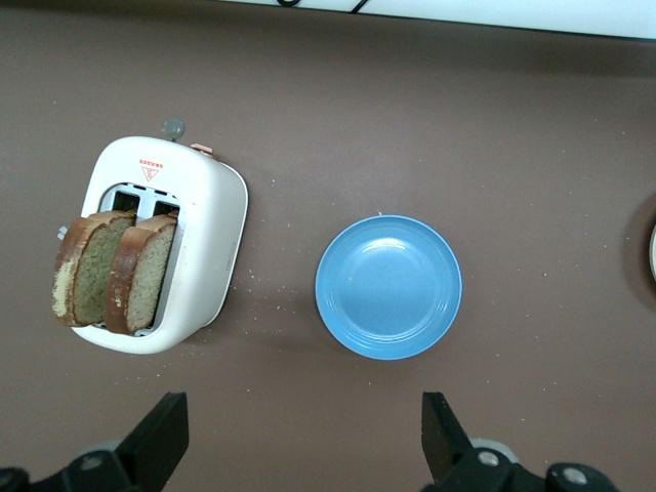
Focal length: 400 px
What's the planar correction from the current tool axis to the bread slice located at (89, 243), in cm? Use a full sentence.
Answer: To line the gripper up with the bread slice located at (89, 243) in its own frame, it should move 19.8 cm to the left and 5.3 cm up.
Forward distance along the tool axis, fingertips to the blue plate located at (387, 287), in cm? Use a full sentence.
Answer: The fingertips would draw even with the blue plate located at (387, 287) after a forward move of 38.6 cm.
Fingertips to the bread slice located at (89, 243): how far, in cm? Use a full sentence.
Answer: From the end effector fingertips to the bread slice located at (89, 243) it is 27.2 cm.
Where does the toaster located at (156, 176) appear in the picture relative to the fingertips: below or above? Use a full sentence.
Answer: In the picture, the toaster located at (156, 176) is above the fingertips.
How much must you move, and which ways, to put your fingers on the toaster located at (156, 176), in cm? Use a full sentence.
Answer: For the tool tip to get to the toaster located at (156, 176), move it 16.4 cm to the left, 11.5 cm up and 23.8 cm forward.
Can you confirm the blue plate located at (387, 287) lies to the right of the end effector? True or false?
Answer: true
